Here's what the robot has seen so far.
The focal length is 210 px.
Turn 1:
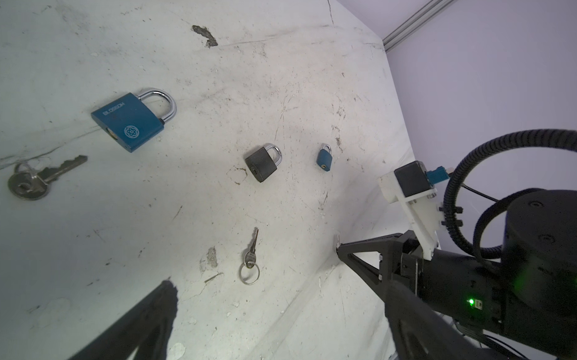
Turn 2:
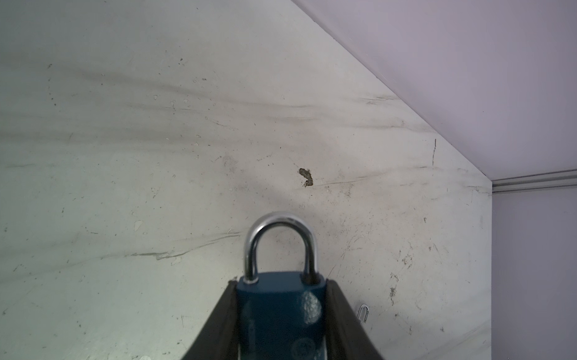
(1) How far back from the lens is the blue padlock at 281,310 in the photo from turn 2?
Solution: About 0.08 meters
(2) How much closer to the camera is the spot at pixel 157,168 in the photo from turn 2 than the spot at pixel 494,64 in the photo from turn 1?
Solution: 0.29 meters
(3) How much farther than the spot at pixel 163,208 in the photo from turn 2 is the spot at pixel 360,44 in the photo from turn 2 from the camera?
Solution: About 0.20 meters
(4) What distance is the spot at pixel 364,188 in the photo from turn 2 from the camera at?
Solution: About 0.39 meters
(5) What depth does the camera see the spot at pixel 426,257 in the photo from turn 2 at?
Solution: About 0.44 meters
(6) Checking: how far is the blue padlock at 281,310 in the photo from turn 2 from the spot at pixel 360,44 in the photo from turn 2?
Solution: About 0.50 meters
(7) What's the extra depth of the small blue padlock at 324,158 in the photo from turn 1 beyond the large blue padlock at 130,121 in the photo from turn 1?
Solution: About 0.16 meters
